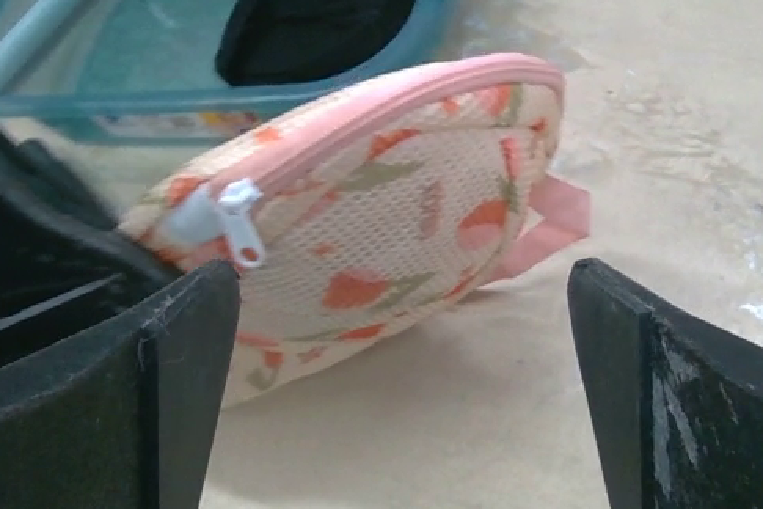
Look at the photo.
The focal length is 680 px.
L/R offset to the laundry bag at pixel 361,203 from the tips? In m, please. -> 0.012 m left.
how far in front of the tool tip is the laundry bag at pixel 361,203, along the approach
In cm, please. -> About 3.9 cm.
